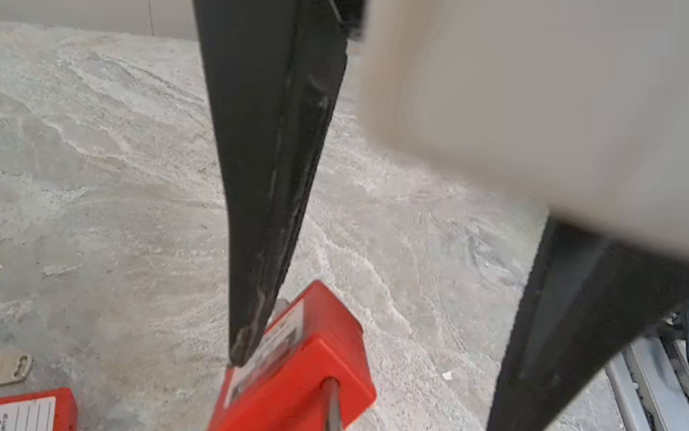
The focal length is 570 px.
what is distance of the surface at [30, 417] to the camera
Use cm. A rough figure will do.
28
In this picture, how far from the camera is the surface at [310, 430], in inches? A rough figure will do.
5
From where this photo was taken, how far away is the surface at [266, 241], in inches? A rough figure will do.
4
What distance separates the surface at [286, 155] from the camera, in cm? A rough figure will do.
11
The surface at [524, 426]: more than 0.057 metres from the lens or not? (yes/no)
Yes
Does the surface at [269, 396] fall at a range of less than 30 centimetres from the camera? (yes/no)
Yes
